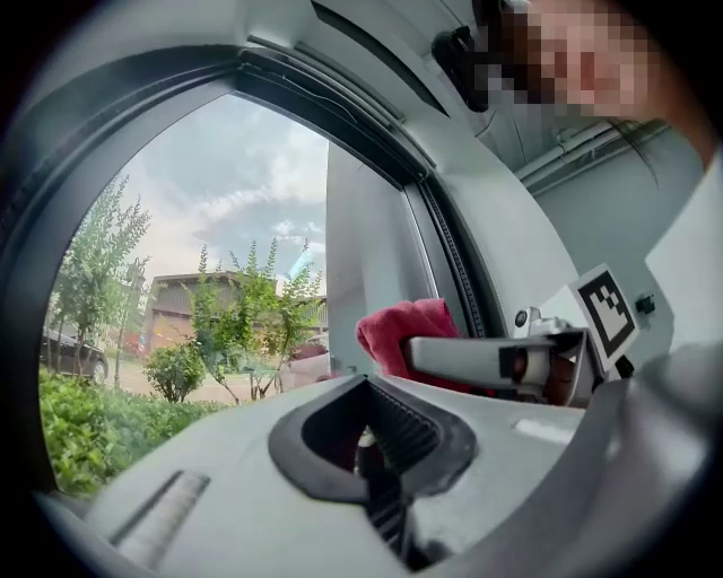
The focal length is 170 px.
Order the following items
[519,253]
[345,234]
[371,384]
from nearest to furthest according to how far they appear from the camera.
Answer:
[371,384], [519,253], [345,234]

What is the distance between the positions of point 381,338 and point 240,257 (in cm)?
238.5

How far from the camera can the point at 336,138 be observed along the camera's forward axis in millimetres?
415

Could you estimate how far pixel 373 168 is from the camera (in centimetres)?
55.0

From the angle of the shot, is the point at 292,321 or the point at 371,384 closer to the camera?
the point at 371,384

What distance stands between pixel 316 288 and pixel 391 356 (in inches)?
91.99

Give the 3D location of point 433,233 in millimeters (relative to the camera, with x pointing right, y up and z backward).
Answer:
(210, 169, -480)

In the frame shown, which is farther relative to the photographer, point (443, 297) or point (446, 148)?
point (446, 148)

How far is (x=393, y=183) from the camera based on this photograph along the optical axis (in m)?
0.612

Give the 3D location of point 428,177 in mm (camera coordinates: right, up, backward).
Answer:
(246, 422, -556)

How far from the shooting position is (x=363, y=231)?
0.925m

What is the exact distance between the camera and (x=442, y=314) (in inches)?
5.40

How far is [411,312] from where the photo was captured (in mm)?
132

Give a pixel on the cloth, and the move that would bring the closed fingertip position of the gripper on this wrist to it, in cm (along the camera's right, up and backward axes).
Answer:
[397,326], offset (1.7, 2.5, -1.6)

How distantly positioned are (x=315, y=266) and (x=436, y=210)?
2.057 m

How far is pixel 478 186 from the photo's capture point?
445mm

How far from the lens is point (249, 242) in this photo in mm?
1893

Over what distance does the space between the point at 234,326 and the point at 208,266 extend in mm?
800
